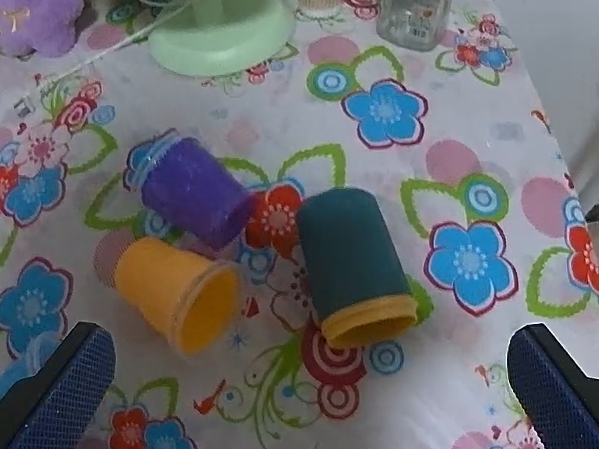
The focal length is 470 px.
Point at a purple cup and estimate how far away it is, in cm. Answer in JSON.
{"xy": [183, 185], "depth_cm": 34.6}
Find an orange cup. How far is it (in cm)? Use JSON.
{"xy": [183, 292], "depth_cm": 28.6}
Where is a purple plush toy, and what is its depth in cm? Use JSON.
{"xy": [38, 5], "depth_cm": 47.1}
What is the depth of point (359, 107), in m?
0.465
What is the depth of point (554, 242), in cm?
37.6
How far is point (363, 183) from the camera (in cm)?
41.4
